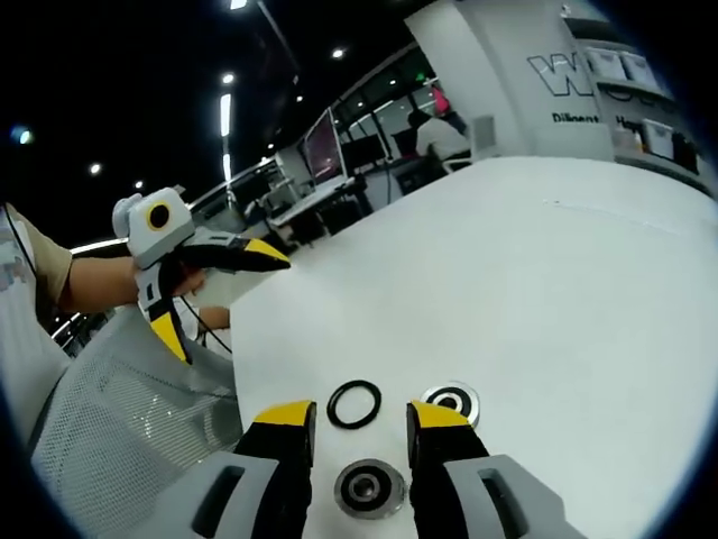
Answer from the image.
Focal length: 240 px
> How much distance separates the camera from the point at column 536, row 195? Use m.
Roughly 0.375 m.
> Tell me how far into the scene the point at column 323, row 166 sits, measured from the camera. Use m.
The camera is 0.754 m from the point at column 323, row 166.
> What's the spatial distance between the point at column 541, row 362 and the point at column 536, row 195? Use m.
0.414 m
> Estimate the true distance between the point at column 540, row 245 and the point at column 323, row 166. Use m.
Roughly 0.725 m.
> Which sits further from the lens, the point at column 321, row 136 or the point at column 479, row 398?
I think the point at column 321, row 136.
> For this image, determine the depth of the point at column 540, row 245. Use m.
0.246 m.
